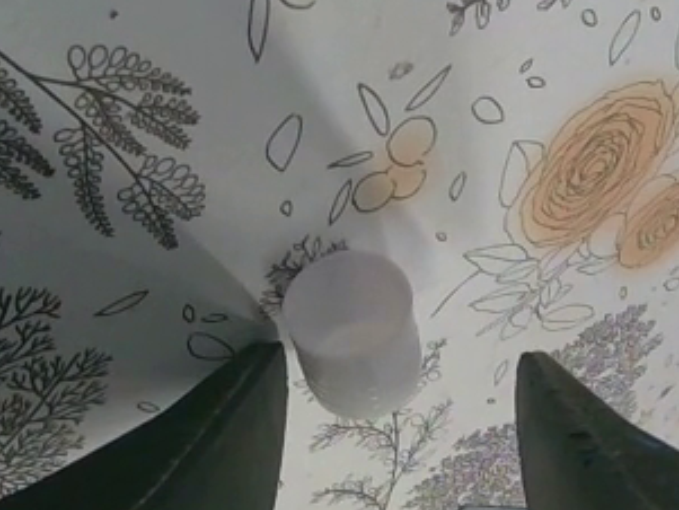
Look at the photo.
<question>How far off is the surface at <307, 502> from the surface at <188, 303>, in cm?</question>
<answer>8.3 cm</answer>
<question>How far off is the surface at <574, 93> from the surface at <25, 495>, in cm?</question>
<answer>10.5 cm</answer>
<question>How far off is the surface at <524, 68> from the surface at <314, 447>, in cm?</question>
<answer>8.9 cm</answer>
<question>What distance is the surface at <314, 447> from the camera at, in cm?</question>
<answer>18.2 cm</answer>
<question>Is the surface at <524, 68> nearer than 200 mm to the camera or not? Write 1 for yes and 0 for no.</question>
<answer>1</answer>
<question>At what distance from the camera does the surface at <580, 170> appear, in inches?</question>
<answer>6.5 in</answer>
